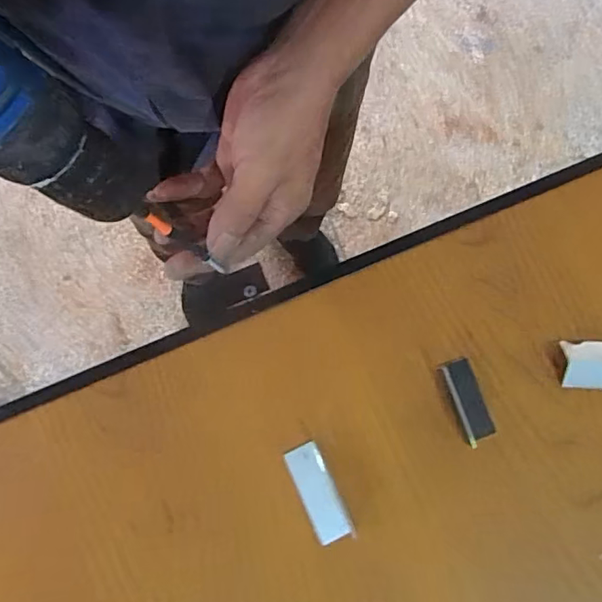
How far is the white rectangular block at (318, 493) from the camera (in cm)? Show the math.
Edges: (298, 446), (338, 542)
Physical size ≈ 5.9 cm
Apparent size = √((338 − 298)² + (542 − 446)²) = 104 px
Focal length ≈ 520 px
Distance = focal length × physical size / apparent size = 520 × 5.9 / 104 = 29.5 cm
